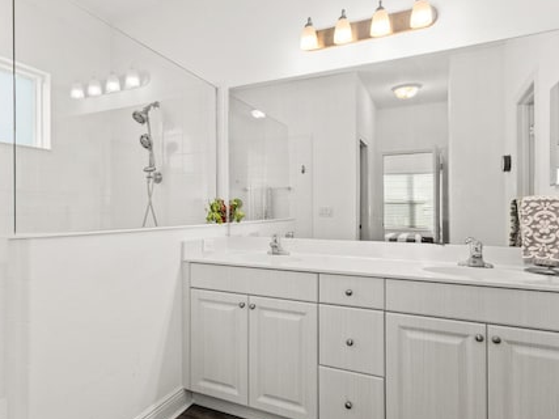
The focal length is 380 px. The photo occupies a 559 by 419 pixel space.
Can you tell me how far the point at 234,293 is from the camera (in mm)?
1998

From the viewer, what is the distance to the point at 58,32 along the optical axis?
4.65ft

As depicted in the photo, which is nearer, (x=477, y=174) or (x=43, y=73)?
(x=43, y=73)

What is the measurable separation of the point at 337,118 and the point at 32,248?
1.76 metres

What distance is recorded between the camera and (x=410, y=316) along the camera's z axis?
1.68 metres

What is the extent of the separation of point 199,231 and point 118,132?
0.84m

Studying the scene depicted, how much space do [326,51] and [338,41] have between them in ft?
0.35

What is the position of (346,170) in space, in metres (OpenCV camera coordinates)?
(0.37, -0.23, 2.31)

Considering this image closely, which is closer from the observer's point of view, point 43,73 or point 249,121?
point 43,73

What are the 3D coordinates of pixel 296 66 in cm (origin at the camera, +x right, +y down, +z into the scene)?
(9, -90, 243)

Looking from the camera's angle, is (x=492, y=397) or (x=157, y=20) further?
(x=157, y=20)

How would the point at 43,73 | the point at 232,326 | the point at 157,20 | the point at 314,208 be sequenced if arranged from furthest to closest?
the point at 157,20, the point at 314,208, the point at 232,326, the point at 43,73

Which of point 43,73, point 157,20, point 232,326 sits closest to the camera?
point 43,73

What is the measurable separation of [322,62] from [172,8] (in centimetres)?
128

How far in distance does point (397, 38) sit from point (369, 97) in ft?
1.10

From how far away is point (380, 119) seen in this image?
7.29 feet

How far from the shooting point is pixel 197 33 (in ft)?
8.85

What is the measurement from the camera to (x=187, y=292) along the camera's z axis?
6.96ft

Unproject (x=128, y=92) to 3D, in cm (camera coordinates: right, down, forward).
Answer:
(-75, -58, 180)

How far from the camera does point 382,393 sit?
1714mm

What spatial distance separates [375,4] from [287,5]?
1.79 feet

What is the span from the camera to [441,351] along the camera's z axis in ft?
5.37

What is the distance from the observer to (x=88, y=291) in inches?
58.6
